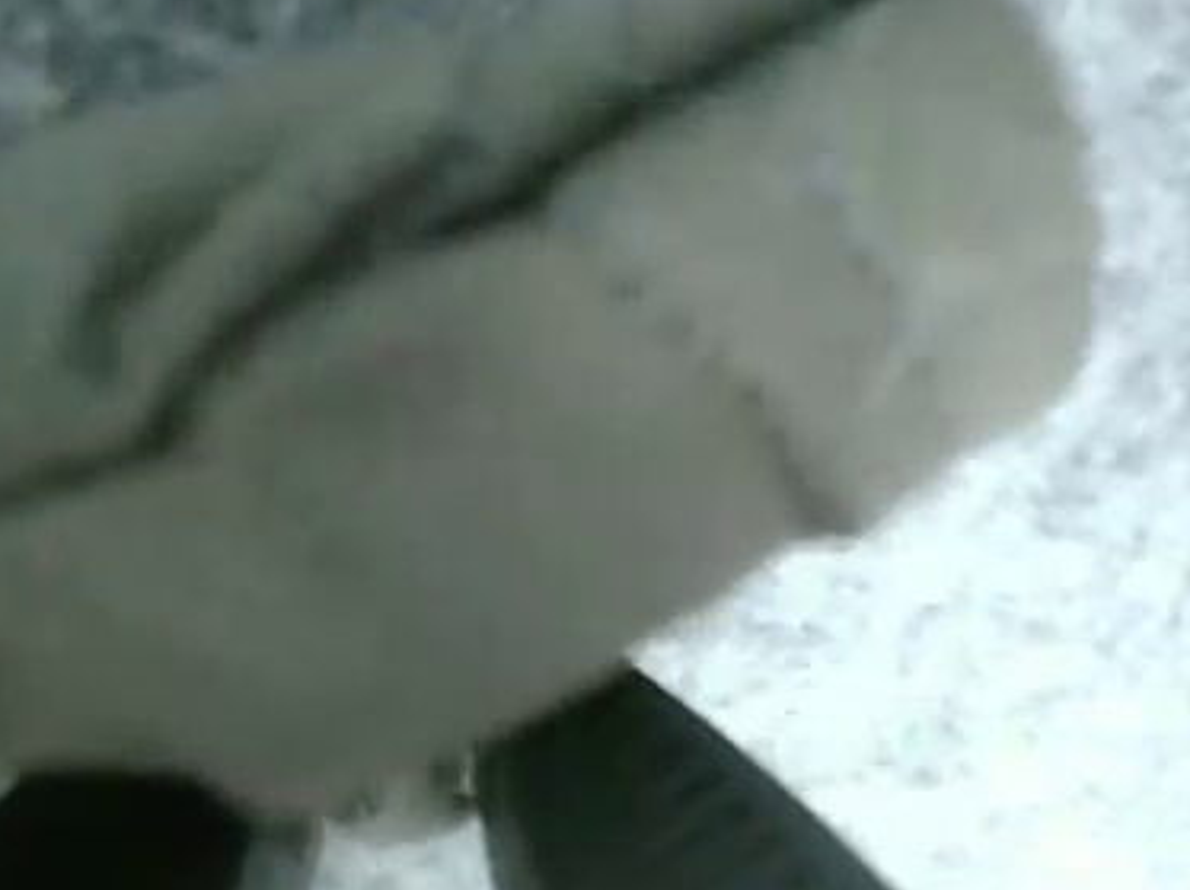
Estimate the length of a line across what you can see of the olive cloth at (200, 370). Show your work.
Physical size ~ 5.2 cm
Edge pixels: (108, 113), (352, 792)
Size in pixels = sqrt((352 - 108)**2 + (792 - 113)**2) = 722 px
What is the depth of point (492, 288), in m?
0.092
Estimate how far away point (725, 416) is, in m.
0.097
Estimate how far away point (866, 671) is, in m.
0.132
